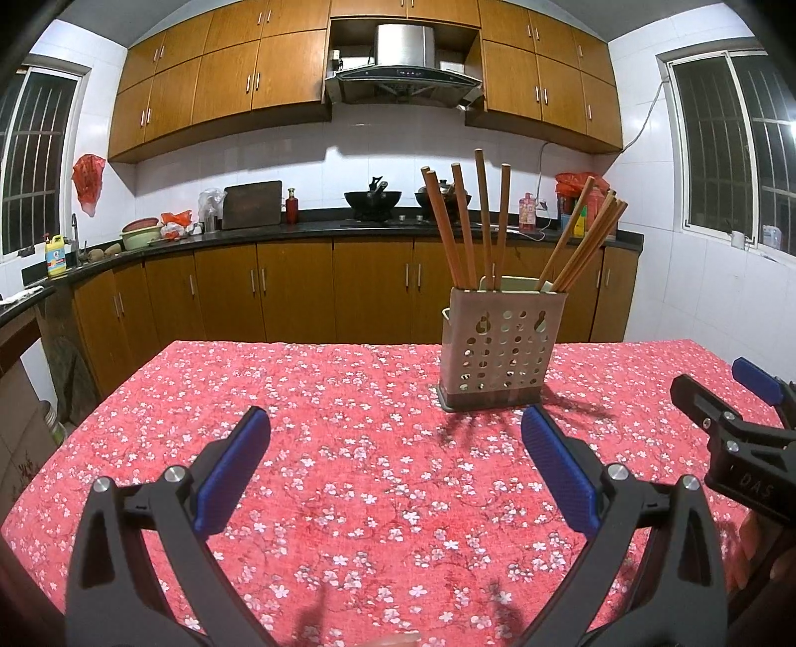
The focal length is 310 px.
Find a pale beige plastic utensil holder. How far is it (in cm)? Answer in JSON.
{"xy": [498, 338], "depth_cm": 30.3}
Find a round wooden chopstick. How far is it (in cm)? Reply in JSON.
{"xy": [432, 185], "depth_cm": 21.5}
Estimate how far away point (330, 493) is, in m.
0.219
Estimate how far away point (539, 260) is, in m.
1.463
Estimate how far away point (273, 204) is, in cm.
171.1
